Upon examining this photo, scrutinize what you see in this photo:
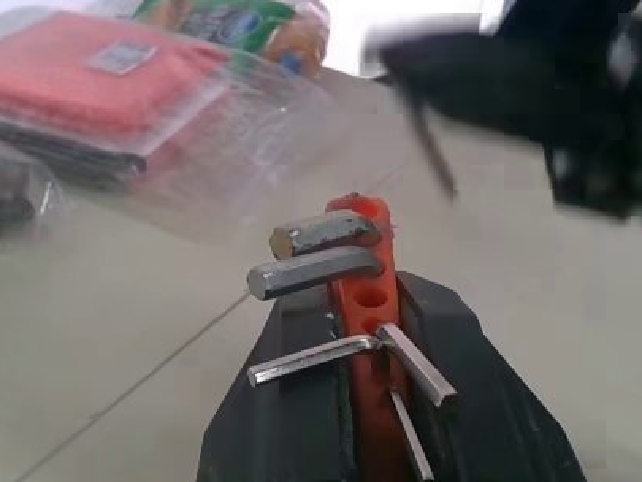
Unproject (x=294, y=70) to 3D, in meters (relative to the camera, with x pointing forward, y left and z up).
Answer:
(0.637, 0.027, 0.173)

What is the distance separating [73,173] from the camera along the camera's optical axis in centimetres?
44.1

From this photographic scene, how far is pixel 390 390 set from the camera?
2.78 inches

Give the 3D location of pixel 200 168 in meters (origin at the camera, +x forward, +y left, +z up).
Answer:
(0.459, 0.088, 0.053)

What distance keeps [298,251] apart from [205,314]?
0.284 metres

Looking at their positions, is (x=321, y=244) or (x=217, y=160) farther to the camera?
(x=217, y=160)

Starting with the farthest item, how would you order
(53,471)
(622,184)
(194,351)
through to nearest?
(194,351) > (53,471) > (622,184)

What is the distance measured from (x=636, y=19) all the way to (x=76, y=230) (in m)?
0.352

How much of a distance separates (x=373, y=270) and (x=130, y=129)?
38.6cm

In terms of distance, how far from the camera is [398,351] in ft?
0.232

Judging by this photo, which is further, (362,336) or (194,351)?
(194,351)

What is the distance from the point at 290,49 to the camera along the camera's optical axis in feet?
2.116

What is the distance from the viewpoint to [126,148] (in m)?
0.428

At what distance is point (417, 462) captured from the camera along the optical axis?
0.063 m

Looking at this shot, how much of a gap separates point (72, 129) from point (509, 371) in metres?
0.421

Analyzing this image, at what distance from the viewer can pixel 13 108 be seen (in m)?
0.436

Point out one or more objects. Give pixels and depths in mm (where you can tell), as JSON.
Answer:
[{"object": "holder", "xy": [379, 471], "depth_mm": 69}, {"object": "thin key", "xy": [436, 159]}]

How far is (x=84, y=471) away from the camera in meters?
0.259
